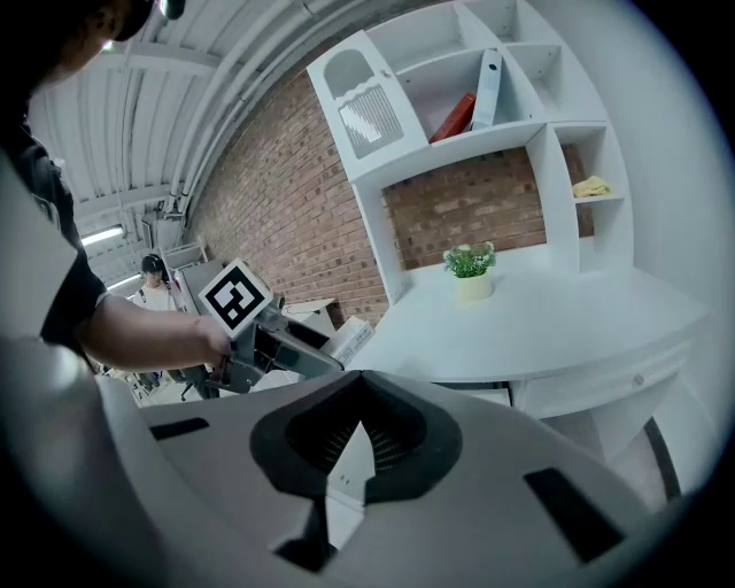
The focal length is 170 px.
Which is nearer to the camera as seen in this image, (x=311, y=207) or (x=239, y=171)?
(x=311, y=207)

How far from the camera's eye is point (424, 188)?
0.746 meters

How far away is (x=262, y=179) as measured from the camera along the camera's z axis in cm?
116.8

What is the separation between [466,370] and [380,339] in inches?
10.21

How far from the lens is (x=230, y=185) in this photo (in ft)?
4.554

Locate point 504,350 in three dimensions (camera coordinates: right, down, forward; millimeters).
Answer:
(287, 129, 287)

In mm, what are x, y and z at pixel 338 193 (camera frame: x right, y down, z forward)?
(-153, -557, 950)

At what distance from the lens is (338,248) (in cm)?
108.8

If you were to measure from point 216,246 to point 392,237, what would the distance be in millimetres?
2435

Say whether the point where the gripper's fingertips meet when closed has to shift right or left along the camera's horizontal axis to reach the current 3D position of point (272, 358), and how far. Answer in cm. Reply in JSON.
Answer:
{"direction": "left", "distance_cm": 9.8}

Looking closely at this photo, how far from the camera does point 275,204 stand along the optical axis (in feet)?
3.940

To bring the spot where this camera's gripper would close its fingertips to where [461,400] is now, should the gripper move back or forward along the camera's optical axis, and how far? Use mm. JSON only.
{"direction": "back", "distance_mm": 44}

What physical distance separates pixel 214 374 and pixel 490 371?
1.441 ft

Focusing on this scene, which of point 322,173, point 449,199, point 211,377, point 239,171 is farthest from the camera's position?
point 239,171

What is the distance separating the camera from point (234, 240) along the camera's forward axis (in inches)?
64.52

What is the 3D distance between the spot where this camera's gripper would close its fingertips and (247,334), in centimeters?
13.4

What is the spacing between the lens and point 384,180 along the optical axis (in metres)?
0.666

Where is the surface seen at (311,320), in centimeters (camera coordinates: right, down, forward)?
(-31.6, 20.1, 101.6)

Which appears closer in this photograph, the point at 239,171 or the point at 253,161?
the point at 253,161

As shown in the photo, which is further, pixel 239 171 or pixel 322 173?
pixel 239 171

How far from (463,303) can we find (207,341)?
2.051 ft

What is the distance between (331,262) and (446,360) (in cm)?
96.5

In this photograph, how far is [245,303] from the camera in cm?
16.5

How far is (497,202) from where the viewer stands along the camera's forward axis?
24.52 inches

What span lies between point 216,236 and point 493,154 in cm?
282.2

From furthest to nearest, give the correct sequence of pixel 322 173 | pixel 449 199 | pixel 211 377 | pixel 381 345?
pixel 322 173
pixel 449 199
pixel 381 345
pixel 211 377

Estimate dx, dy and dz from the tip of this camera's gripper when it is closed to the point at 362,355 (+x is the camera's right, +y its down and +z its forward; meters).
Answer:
(0.002, 0.130, 0.345)
